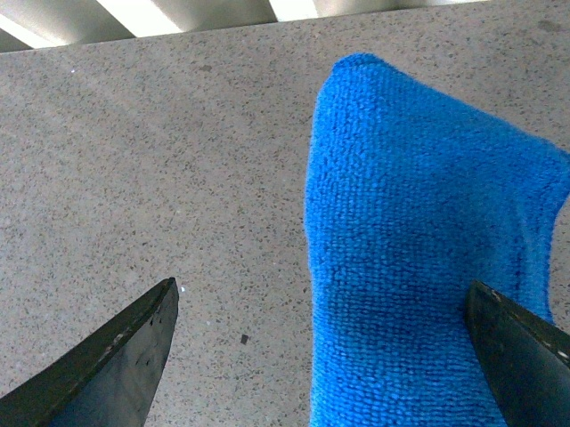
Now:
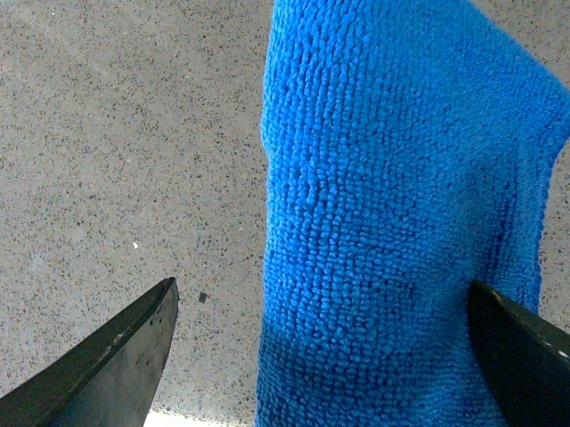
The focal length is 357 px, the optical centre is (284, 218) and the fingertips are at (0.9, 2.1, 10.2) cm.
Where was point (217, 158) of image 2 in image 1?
[259, 211]
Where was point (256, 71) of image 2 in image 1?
[294, 133]
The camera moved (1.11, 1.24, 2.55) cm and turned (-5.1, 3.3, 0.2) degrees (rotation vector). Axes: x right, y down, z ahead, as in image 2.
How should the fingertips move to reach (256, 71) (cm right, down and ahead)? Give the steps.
Same point in image 1: (294, 133)
Lens distortion: small
With the camera's turn undone = (294, 133) rotated by (5.1, -3.3, -0.2) degrees = (273, 99)
Shift in y = 99 - 71 = 28 px
Pixels from centre = 99 - 218 = -119 px
Depth = (focal length * move down - pixels from centre * move ahead) / shift = (357 * 1.24 - (-119) * 2.55) / 28 = (442.68 - (-303.45)) / 28 = 746.13 / 28 = 26.6 cm
Right of the camera = (x - centre x) * depth / focal length = (256 - 284) * 26.6 / 357 = -2.1 cm
Down from the camera = (y - centre y) * depth / focal length = (71 - 218) * 26.6 / 357 = -11.0 cm
Offset = (right, down, depth) - fingertips = (-2.1, -11.0, 26.6) - (0.9, 2.1, 10.2) = (-3.0, -13.1, 16.4) cm
Would closing now pinch that exact spot? no
